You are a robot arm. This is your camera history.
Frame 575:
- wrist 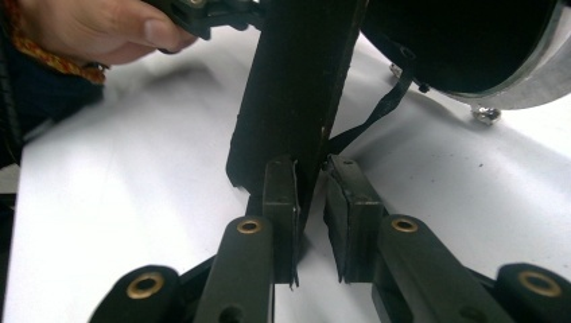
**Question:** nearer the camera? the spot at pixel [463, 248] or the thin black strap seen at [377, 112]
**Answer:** When the spot at pixel [463, 248] and the thin black strap seen at [377, 112] are compared by distance to the camera, the closer is the spot at pixel [463, 248].

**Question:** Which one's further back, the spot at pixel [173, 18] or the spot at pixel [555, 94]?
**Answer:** Of the spot at pixel [173, 18] and the spot at pixel [555, 94], the one farther from the camera is the spot at pixel [173, 18].

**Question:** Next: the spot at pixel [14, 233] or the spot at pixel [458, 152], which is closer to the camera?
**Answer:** In the depth comparison of the spot at pixel [14, 233] and the spot at pixel [458, 152], the closer one is the spot at pixel [458, 152].

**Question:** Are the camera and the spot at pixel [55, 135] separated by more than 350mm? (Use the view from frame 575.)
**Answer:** No

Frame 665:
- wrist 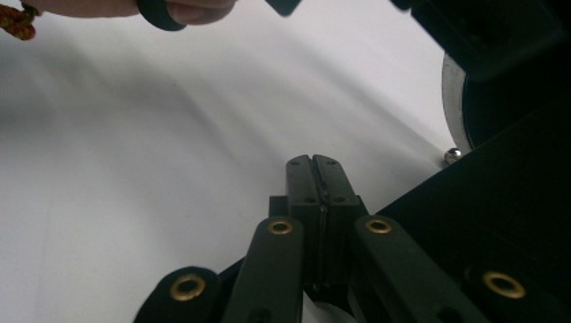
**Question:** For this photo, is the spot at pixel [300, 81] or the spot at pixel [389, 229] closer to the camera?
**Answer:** Measured from the camera, the closer of the spot at pixel [300, 81] and the spot at pixel [389, 229] is the spot at pixel [389, 229].

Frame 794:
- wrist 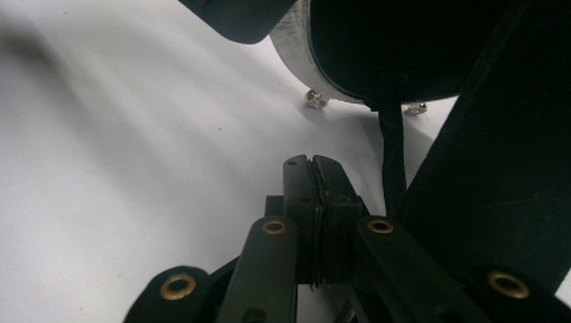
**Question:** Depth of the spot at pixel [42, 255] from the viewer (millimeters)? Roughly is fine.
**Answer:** The spot at pixel [42, 255] appears at a camera distance of 101mm.

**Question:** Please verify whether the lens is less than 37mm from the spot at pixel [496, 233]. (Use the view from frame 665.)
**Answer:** No

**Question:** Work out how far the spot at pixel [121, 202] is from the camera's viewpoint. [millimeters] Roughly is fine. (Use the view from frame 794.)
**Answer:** The z-distance from the camera to the spot at pixel [121, 202] is 116mm.

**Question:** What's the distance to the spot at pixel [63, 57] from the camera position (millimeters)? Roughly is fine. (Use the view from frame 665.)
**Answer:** The range from the camera to the spot at pixel [63, 57] is 172mm.

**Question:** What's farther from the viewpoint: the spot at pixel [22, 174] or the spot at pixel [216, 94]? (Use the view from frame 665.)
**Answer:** Of the pair the spot at pixel [22, 174] and the spot at pixel [216, 94], the one farther out is the spot at pixel [216, 94].

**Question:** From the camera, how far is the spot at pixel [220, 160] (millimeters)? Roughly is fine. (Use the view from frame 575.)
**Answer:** The camera sees the spot at pixel [220, 160] at a depth of 177mm.

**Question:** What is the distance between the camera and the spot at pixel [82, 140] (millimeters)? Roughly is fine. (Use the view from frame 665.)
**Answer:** The estimated depth of the spot at pixel [82, 140] from the camera is 140mm.

